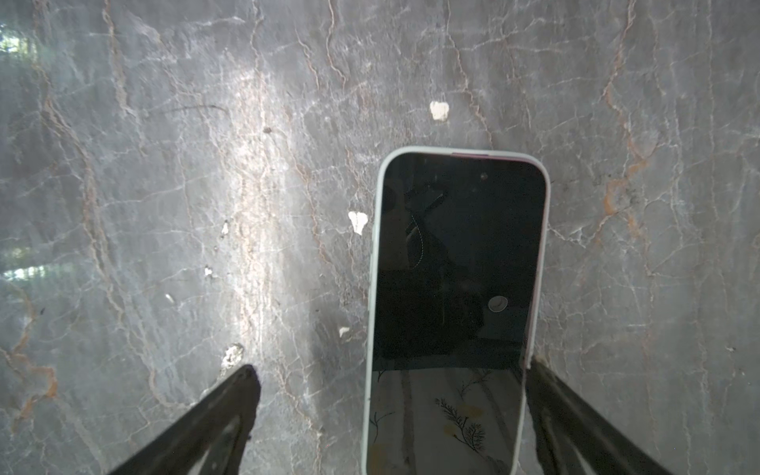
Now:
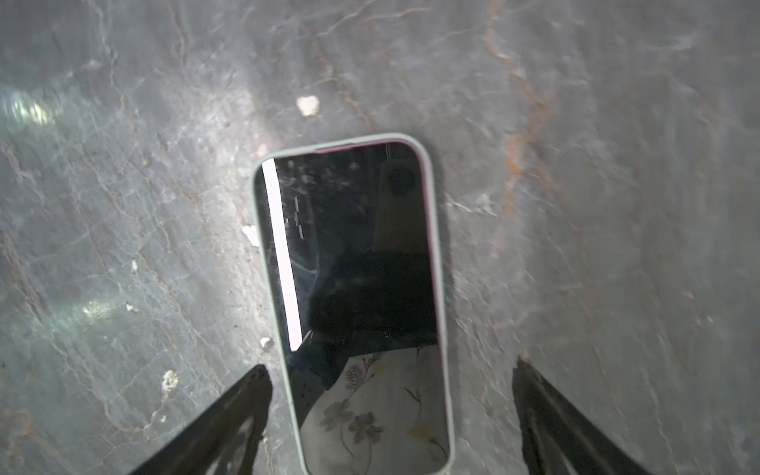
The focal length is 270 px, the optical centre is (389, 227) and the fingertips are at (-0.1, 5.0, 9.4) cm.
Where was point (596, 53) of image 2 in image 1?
[690, 124]
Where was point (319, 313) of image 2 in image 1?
[419, 311]
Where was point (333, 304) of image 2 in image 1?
[435, 304]
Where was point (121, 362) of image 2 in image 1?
[183, 329]
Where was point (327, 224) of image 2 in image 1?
[443, 226]
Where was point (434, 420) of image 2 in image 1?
[494, 436]
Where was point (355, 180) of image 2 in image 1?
[481, 190]
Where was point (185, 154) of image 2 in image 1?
[308, 128]
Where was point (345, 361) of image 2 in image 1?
[428, 364]
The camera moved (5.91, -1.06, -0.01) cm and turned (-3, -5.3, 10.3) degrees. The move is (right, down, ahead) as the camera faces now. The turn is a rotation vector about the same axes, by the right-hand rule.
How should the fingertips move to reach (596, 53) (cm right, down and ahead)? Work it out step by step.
In image 1: (690, 124)
Lens distortion: small
Without the rotation = (690, 124) rotated by (3, 5.3, -10.3) degrees = (734, 31)
Disparity in x = 734 − 596 = 138 px
Pixels from centre = 734 − 389 = 345 px
Depth = (focal length × move right − pixels from centre × move ahead) ÷ disparity = (270 × 5.91 − 345 × (-0.01)) ÷ 138 = (1595.7 − (-3.45)) ÷ 138 = 1599.15 ÷ 138 = 11.6 cm
Right of the camera ≈ 8.9 cm
Down from the camera ≈ -7.1 cm
Offset = (right, down, depth) − fingertips = (8.9, -7.1, 11.6) − (-0.1, 5.0, 9.4) = (9.0, -12.1, 2.2) cm
If I closed now, would that point be between the fingertips? no
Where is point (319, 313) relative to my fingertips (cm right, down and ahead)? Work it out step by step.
In image 1: (419, 311)
Lens distortion: small
Without the rotation = (419, 311) rotated by (3, 5.3, -10.3) degrees = (457, 288)
Disparity in x = 457 − 319 = 138 px
Pixels from centre = 457 − 389 = 68 px
Depth = (focal length × move right − pixels from centre × move ahead) ÷ disparity = (270 × 5.91 − 68 × (-0.01)) ÷ 138 = (1595.7 − (-0.68)) ÷ 138 = 1596.38 ÷ 138 = 11.6 cm
Right of the camera ≈ -3.0 cm
Down from the camera ≈ 3.5 cm
Offset = (right, down, depth) − fingertips = (-3.0, 3.5, 11.6) − (-0.1, 5.0, 9.4) = (-2.9, -1.5, 2.2) cm
If I closed now, would that point be between the fingertips? no
